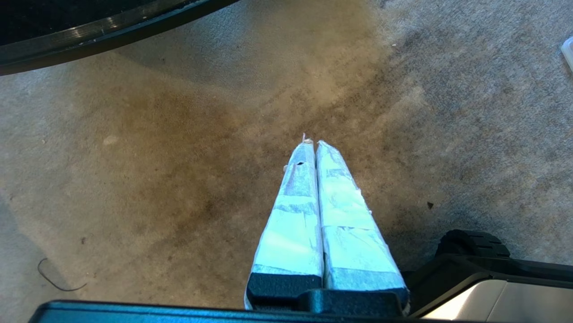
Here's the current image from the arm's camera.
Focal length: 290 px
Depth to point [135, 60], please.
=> 21.3 in
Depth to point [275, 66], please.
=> 21.4 in
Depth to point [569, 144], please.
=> 21.9 in
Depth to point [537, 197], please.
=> 22.1 in
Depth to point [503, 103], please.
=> 21.7 in
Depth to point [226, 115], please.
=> 21.6 in
